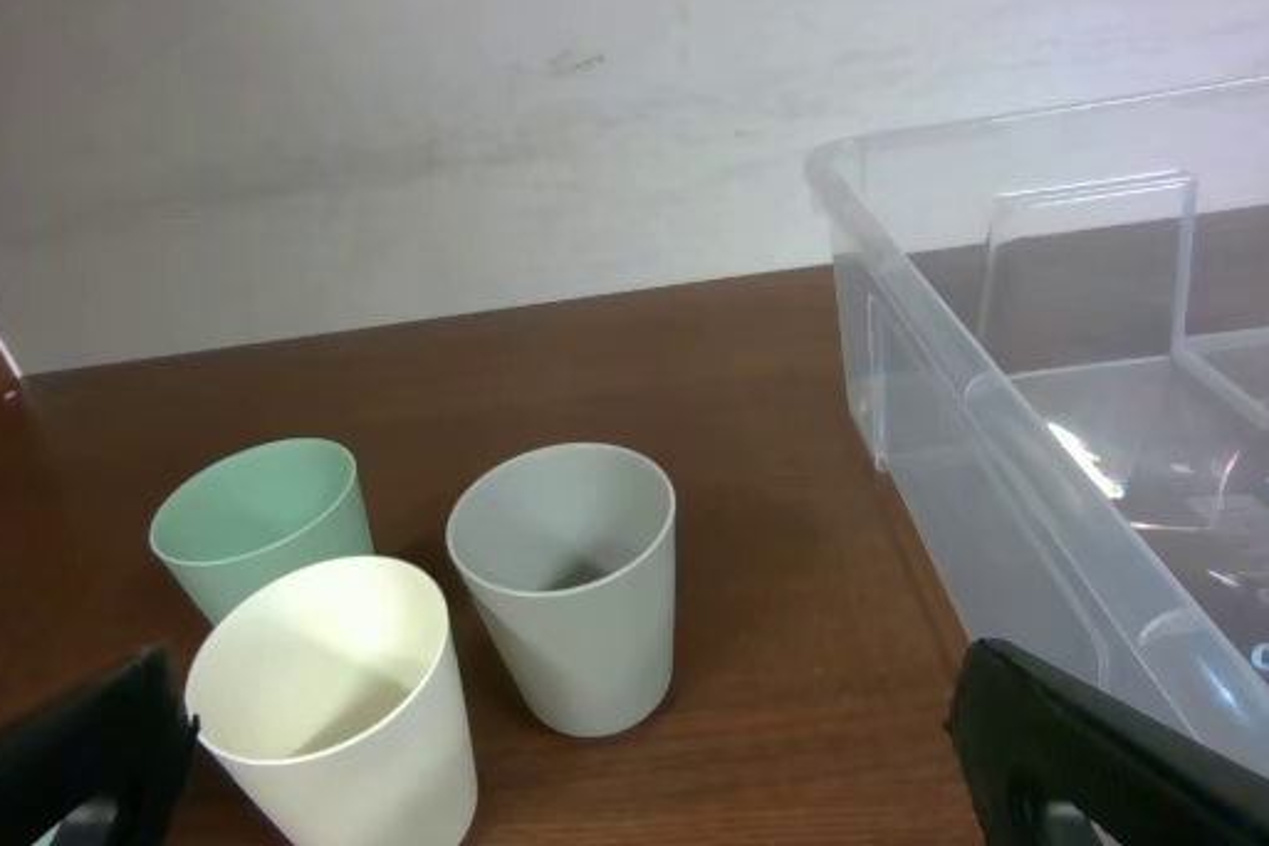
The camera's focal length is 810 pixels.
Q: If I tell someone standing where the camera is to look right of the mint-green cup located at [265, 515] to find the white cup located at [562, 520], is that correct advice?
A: Yes.
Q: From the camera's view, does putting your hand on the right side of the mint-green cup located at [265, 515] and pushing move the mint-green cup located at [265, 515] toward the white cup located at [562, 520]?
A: No.
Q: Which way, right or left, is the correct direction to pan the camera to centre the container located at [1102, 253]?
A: Right.
